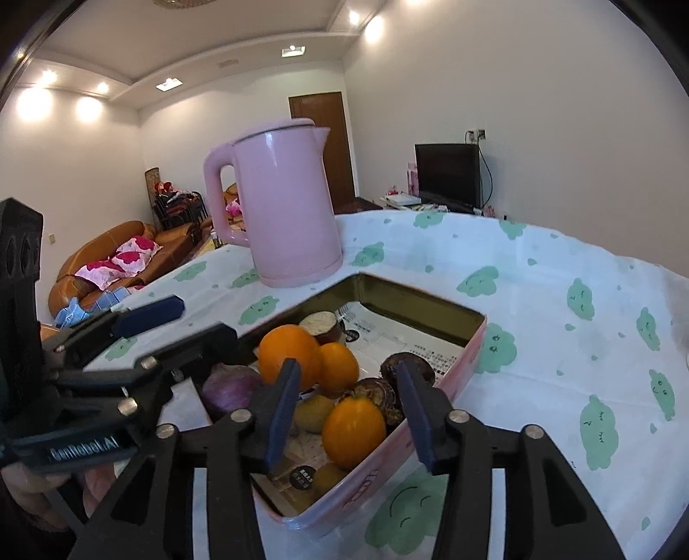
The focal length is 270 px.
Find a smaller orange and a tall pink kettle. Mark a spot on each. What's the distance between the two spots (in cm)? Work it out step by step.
Smaller orange: at (338, 374), depth ~ 18.5 cm
Tall pink kettle: at (293, 238), depth ~ 34.2 cm
Gap across the image ~ 14.8 cm
Depth gap = 34.2 - 18.5 = 15.7 cm
Total distance = sqrt(gap across the image**2 + depth gap**2) = sqrt(14.8**2 + 15.7**2) = 21.6 cm
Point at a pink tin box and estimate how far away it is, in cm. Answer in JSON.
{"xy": [434, 315], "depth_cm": 23.1}
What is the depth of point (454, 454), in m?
0.062
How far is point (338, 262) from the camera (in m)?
0.396
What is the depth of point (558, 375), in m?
0.168
